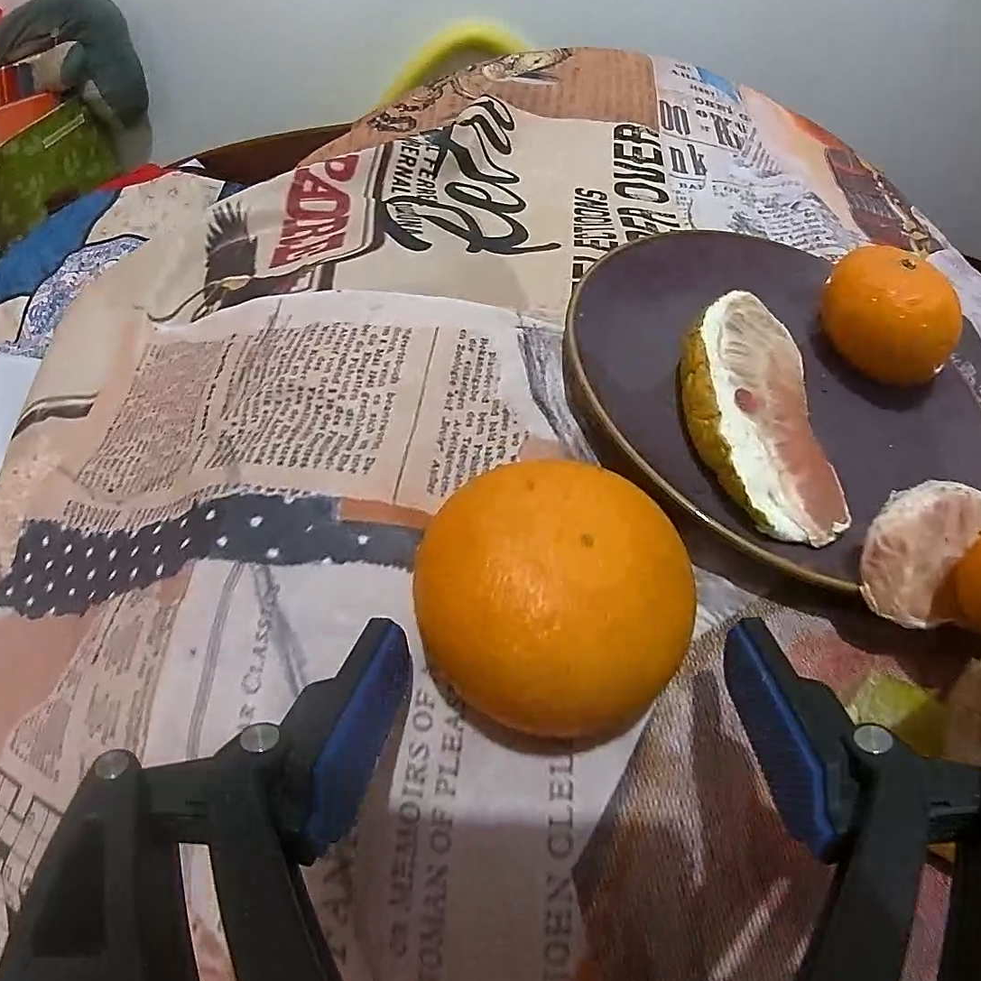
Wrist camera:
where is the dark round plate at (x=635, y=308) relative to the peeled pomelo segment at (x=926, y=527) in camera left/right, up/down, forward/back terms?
Left by 7.4 cm; up by 8.0 cm; forward by 7.5 cm
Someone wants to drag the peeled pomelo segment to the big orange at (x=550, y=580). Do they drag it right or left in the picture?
Left
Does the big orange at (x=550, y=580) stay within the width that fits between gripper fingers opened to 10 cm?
Yes
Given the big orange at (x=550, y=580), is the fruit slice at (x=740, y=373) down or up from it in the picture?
Up
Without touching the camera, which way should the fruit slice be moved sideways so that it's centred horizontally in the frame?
Left
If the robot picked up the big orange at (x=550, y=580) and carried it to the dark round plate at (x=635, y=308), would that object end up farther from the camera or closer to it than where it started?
Farther
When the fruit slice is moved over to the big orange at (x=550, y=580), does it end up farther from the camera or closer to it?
Closer
